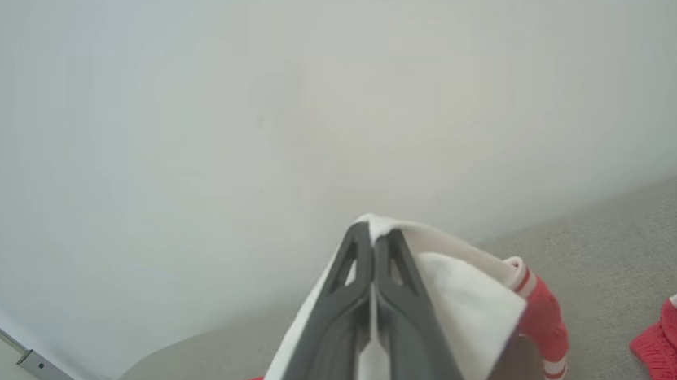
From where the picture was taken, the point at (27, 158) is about 73 centimeters away.
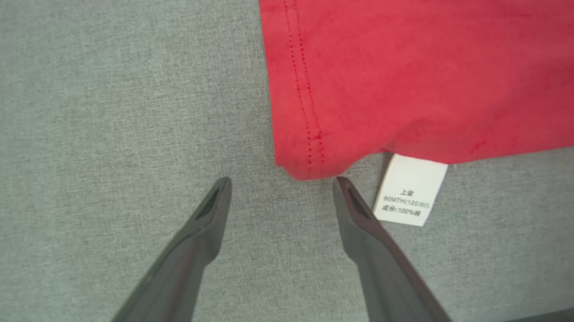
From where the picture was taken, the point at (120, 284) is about 12 centimeters away.
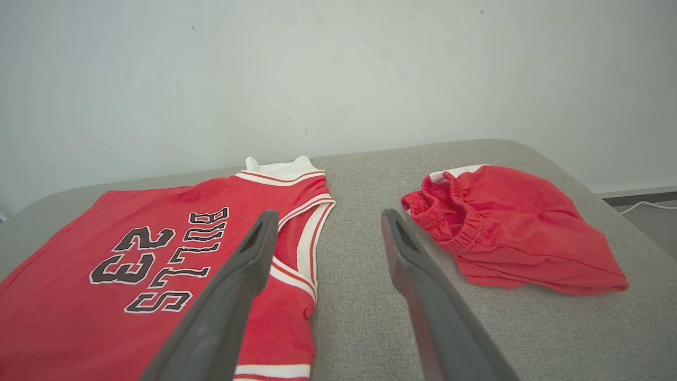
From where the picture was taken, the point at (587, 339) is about 20 centimeters away.
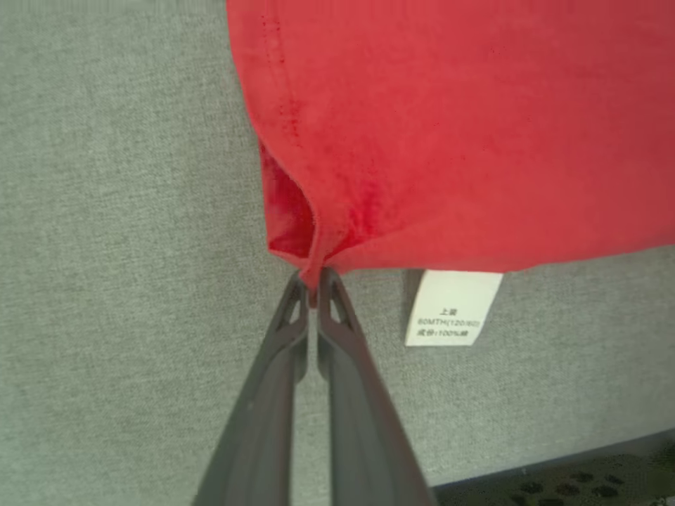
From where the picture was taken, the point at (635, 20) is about 13 centimeters away.
